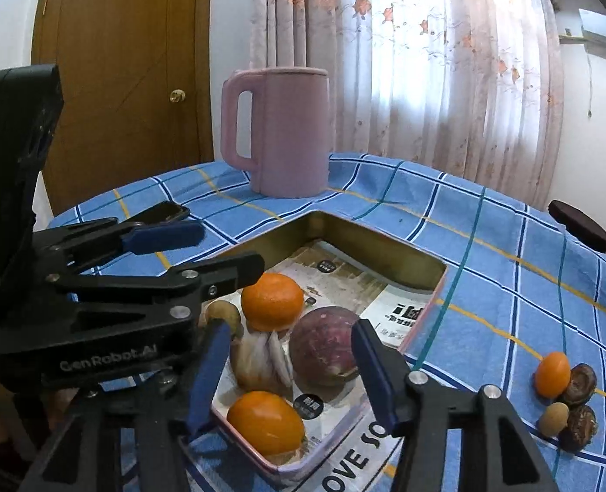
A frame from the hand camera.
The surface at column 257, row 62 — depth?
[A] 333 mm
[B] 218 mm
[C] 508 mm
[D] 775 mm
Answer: [D]
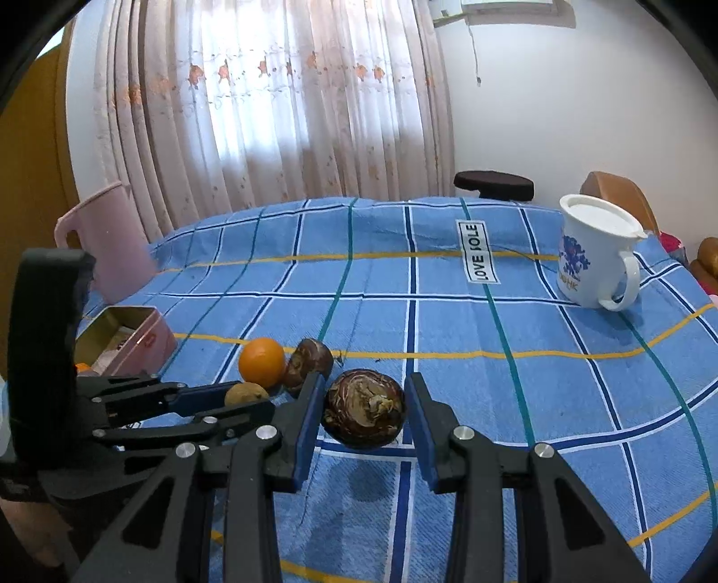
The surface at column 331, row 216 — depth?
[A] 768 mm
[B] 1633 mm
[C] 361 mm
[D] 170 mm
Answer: [C]
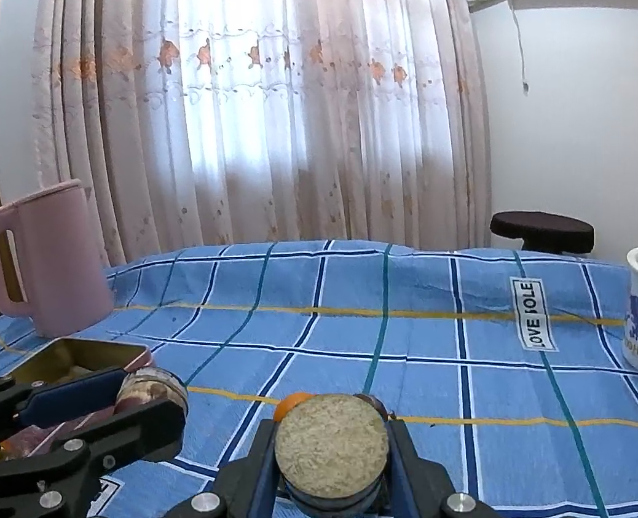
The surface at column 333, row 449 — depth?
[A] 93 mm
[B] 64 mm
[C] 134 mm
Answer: [A]
